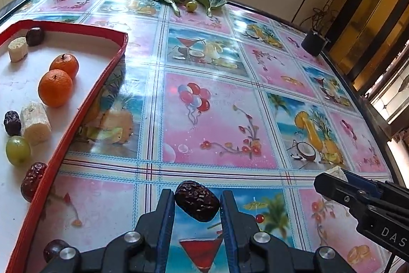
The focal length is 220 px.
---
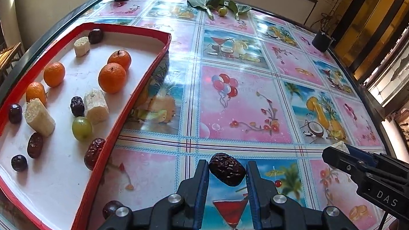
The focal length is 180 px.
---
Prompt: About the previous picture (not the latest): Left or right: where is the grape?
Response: Left

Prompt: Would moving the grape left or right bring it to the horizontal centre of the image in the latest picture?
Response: Right

